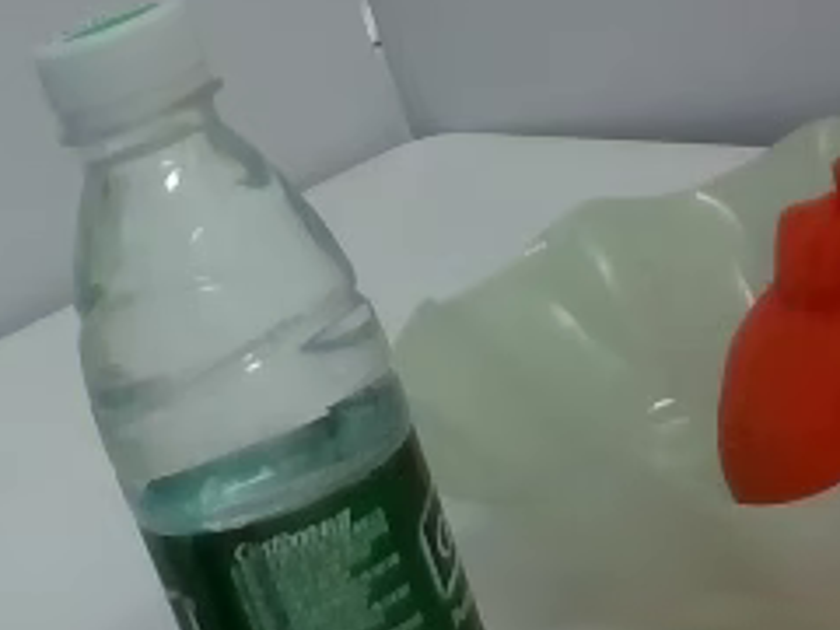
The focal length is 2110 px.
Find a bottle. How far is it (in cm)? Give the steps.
Location: (246, 397)
Endpoints: (122, 492), (401, 388)
Span in pixels = sqrt((401 - 122)**2 + (492 - 388)**2) = 298 px
Actual span ~ 5.8 cm
Depth = focal length * actual span / span in pixels = 2110 * 5.8 / 298 = 41.1 cm
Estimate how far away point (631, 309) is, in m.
0.581
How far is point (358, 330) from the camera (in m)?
0.405
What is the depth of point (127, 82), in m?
0.385
